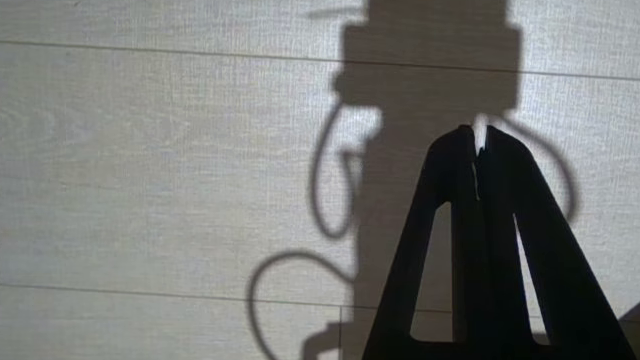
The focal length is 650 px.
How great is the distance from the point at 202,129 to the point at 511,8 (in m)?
0.252

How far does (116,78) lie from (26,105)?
0.075 m

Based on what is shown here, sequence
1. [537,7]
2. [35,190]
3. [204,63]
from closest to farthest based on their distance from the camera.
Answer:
[537,7], [204,63], [35,190]

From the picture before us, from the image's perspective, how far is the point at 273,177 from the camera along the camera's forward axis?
52.2 cm

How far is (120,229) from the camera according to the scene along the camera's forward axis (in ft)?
1.811

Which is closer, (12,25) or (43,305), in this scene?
(12,25)

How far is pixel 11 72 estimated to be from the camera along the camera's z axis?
0.535 meters

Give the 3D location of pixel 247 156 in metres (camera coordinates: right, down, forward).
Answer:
(-0.054, -0.018, 0.521)

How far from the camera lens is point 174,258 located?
551 mm

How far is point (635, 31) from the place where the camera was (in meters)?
0.453

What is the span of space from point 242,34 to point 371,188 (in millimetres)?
151

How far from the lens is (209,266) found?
547 mm

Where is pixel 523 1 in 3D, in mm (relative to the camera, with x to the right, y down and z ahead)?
(149, -131, 462)

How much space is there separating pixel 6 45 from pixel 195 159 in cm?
16.3

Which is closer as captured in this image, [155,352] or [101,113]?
[101,113]

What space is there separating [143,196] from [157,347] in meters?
0.131

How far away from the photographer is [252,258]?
1.771 ft

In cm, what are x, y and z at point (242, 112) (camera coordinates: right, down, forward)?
(-5.7, -5.2, 51.3)

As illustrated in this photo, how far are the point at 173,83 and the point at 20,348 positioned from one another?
27.0 cm

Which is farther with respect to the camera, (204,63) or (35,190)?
(35,190)

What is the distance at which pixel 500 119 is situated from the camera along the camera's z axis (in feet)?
1.590

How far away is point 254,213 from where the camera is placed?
20.89 inches

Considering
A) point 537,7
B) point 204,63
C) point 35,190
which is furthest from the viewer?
point 35,190
